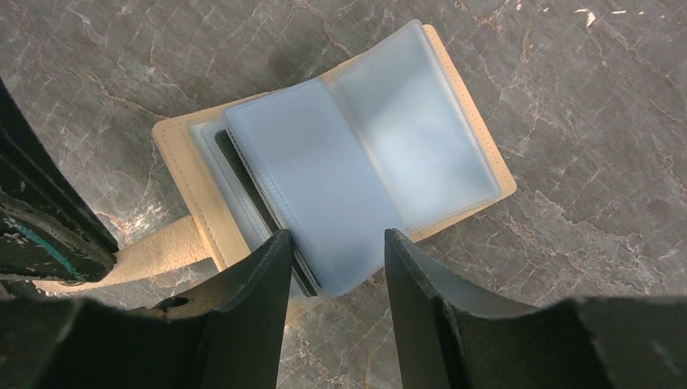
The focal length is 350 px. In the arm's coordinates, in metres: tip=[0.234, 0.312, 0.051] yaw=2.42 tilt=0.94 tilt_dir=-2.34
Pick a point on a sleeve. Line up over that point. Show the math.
Sleeve: at (324, 186)
Going straight down, the gripper lands at: (338, 235)
Gap right in the picture ≈ -0.006 m
Gap up in the picture ≈ 0.021 m
Picture right, in the arm's axes = (cos(yaw), sin(yaw)) = (cos(2.42), sin(2.42)) = (-0.751, 0.661)
Picture up, in the arm's axes = (-sin(yaw), cos(yaw)) = (-0.661, -0.751)
Move = gap right × picture right + gap up × picture up = -0.006 × (-0.751, 0.661) + 0.021 × (-0.661, -0.751) = (-0.009, -0.020) m
Goal = tip + move = (0.234, 0.312) + (-0.009, -0.020) = (0.225, 0.292) m
Length of the move = √((-0.009)² + (-0.020)²) = 0.022 m
Already lined up (within 0.02 m)? 0.022 ≥ 0.02, so no
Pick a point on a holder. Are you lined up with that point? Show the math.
Holder: at (182, 158)
Going straight down, the gripper lands at: (338, 235)
Gap right in the picture ≈ -0.069 m
Gap up in the picture ≈ 0.033 m
Picture right, in the arm's axes = (cos(yaw), sin(yaw)) = (cos(2.42), sin(2.42)) = (-0.751, 0.661)
Picture up, in the arm's axes = (-sin(yaw), cos(yaw)) = (-0.661, -0.751)
Move = gap right × picture right + gap up × picture up = -0.069 × (-0.751, 0.661) + 0.033 × (-0.661, -0.751) = (0.030, -0.070) m
Goal = tip + move = (0.234, 0.312) + (0.030, -0.070) = (0.264, 0.242) m
Length of the move = √(0.030² + (-0.070)²) = 0.076 m
Lined up (within 0.02 m)? 0.076 ≥ 0.02, so no
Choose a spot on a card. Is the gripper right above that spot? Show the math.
Card: at (247, 182)
Going straight down, the gripper lands at: (338, 235)
Gap right in the picture ≈ -0.040 m
Gap up in the picture ≈ 0.023 m
Picture right, in the arm's axes = (cos(yaw), sin(yaw)) = (cos(2.42), sin(2.42)) = (-0.751, 0.661)
Picture up, in the arm's axes = (-sin(yaw), cos(yaw)) = (-0.661, -0.751)
Move = gap right × picture right + gap up × picture up = -0.040 × (-0.751, 0.661) + 0.023 × (-0.661, -0.751) = (0.015, -0.044) m
Goal = tip + move = (0.234, 0.312) + (0.015, -0.044) = (0.249, 0.268) m
Length of the move = √(0.015² + (-0.044)²) = 0.046 m
Lined up (within 0.02 m)? 0.046 ≥ 0.02, so no
